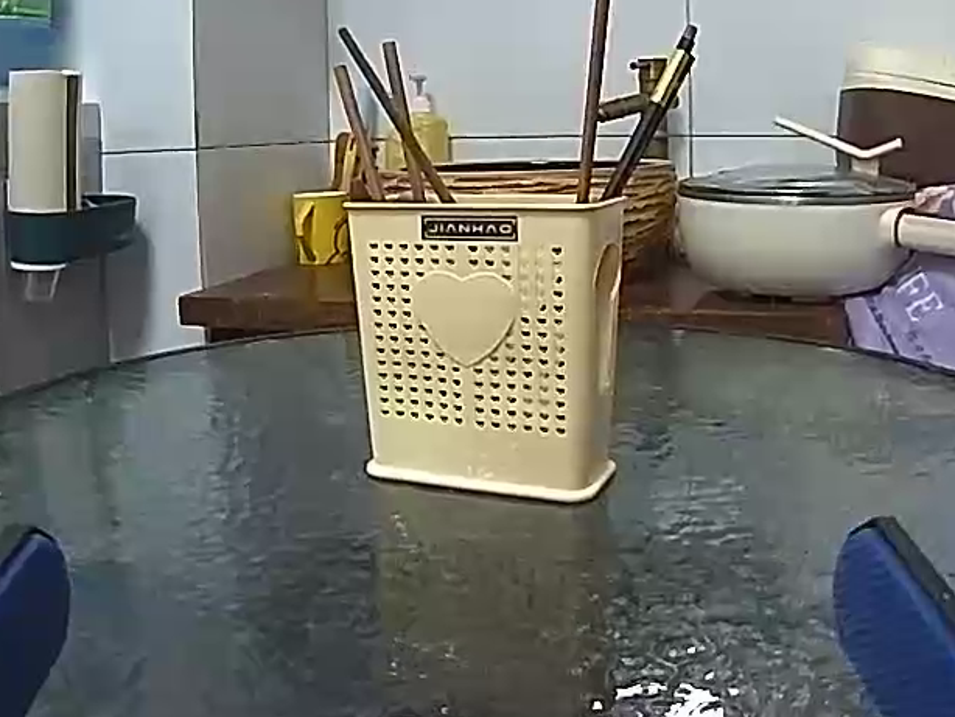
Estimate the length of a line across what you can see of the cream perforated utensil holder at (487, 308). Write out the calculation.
Actual span ≈ 15.5 cm
Edges: (474, 489), (486, 204)
Span in the image = √((486 − 474)² + (489 − 204)²) = 285 px
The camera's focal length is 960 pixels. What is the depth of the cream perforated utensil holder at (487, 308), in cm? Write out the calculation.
Depth = focal length × actual span ÷ span in the image = 960 × 15.5 ÷ 285 = 52.2 cm
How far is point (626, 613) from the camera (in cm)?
36.9
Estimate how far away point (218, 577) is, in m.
0.410
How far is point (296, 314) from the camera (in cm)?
113.6
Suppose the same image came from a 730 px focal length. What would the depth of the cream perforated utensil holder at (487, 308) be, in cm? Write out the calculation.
Depth = focal length × actual span ÷ span in the image = 730 × 15.5 ÷ 285 = 39.7 cm
